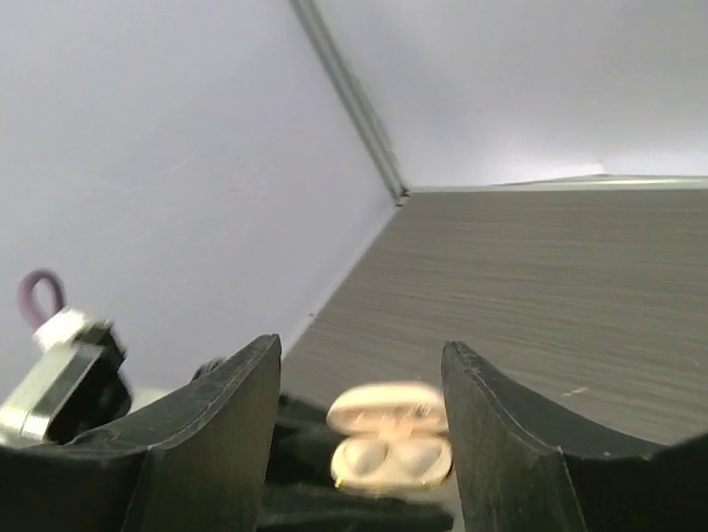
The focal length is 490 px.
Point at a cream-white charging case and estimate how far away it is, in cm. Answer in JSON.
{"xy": [397, 450], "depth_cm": 19.1}
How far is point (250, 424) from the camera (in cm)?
11.5
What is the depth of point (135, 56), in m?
0.608
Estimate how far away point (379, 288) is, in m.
0.761
